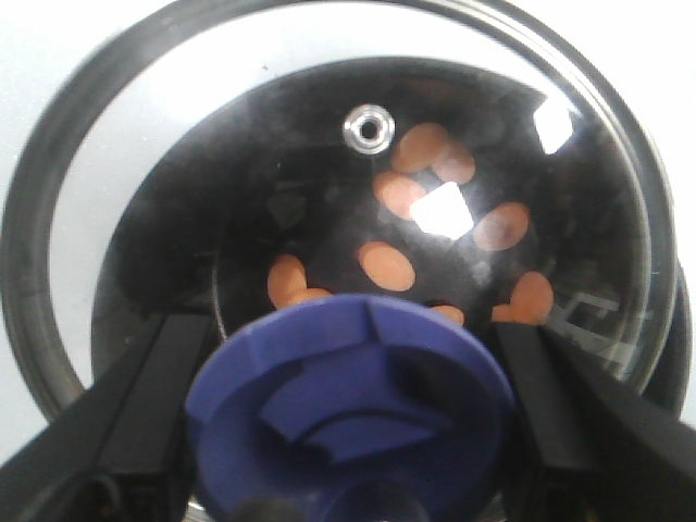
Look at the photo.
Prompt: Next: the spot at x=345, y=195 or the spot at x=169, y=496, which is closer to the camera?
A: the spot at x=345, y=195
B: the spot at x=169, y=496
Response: B

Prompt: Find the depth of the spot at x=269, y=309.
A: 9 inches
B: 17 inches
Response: A

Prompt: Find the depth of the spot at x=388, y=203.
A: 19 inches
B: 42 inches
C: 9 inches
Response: C

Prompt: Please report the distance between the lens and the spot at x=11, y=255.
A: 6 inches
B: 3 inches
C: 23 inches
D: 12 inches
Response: A

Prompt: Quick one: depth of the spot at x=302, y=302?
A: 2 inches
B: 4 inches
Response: B

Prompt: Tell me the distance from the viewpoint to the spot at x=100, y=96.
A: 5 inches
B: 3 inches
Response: A

